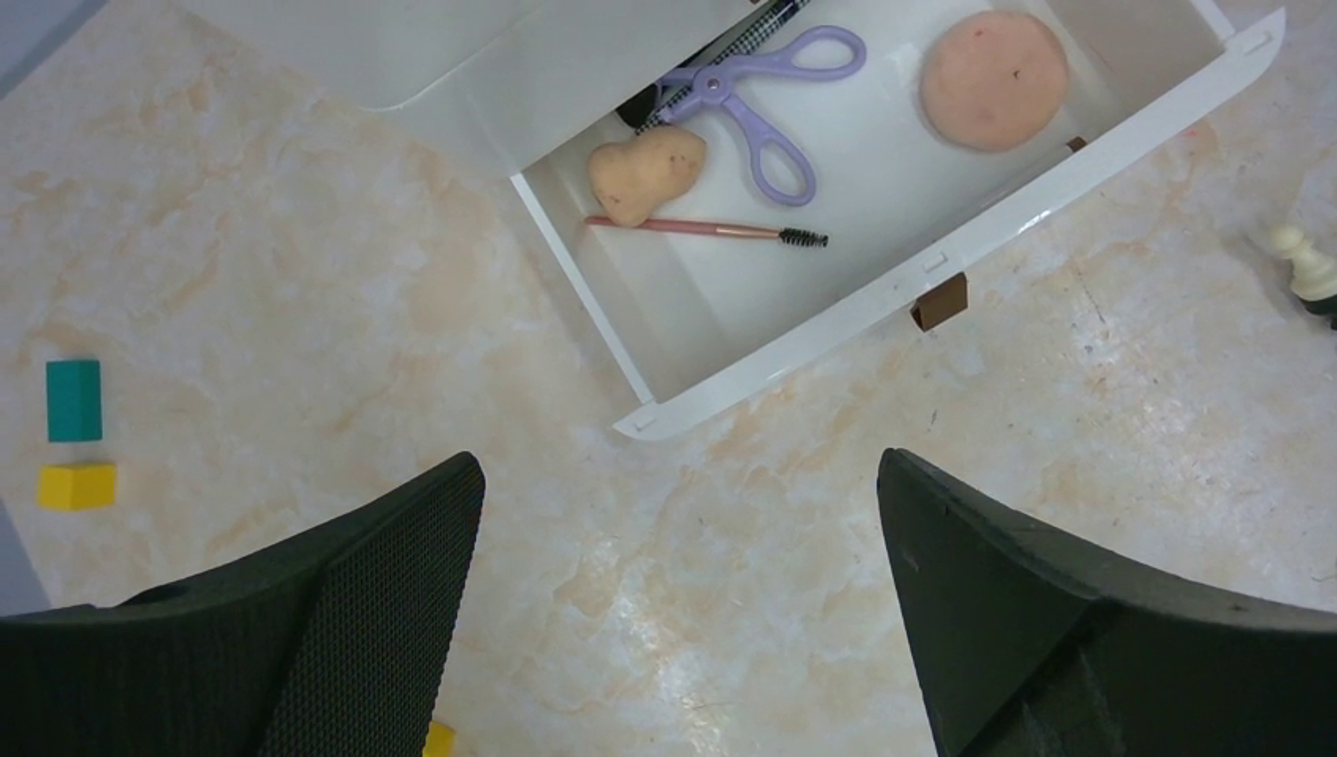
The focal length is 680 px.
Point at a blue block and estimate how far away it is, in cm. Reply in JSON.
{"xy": [71, 374], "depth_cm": 40.9}
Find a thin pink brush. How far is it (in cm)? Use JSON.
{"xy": [795, 237], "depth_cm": 31.5}
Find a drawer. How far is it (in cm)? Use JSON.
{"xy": [716, 311], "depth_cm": 32.9}
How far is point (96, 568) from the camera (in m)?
0.420
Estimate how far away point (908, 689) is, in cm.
31.9
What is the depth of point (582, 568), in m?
0.353
